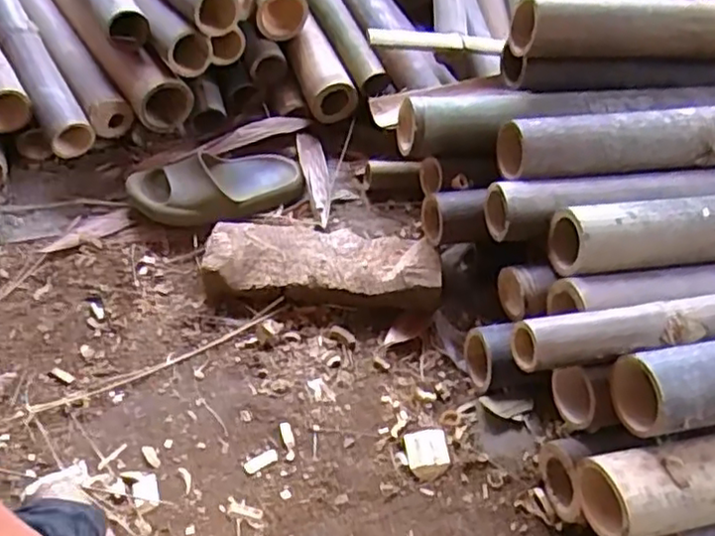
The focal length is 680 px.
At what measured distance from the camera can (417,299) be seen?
2.717 feet

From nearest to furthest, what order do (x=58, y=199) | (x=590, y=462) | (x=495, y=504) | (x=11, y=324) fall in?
(x=590, y=462) → (x=495, y=504) → (x=11, y=324) → (x=58, y=199)

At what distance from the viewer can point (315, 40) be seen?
1.069 m

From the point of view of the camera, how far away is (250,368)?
78.4 centimetres

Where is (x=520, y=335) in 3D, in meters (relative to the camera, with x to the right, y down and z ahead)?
(0.154, 0.065, 0.653)

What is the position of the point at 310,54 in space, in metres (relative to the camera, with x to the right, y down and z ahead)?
(-0.074, -0.337, 1.062)

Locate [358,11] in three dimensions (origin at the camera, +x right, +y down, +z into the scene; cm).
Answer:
(0.1, -41.4, 109.1)

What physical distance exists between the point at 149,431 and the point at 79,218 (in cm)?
32.9

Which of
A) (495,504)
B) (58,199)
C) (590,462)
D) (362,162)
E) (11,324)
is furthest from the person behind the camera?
(362,162)

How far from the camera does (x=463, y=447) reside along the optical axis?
0.732 metres

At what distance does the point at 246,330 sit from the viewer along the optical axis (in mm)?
816

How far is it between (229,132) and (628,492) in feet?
2.346

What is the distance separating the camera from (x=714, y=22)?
2.837 feet

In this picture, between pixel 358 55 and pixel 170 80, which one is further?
pixel 358 55

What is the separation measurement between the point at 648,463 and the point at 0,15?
38.57 inches

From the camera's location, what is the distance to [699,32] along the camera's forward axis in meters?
0.872

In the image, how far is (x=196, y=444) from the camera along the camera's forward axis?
2.324 feet

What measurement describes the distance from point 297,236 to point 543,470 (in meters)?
0.401

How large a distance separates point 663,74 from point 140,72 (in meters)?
0.698

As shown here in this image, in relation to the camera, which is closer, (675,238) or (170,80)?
(675,238)

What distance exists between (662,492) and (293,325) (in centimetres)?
43.7

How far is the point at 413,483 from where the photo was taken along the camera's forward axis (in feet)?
2.300

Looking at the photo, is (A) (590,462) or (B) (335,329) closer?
(A) (590,462)
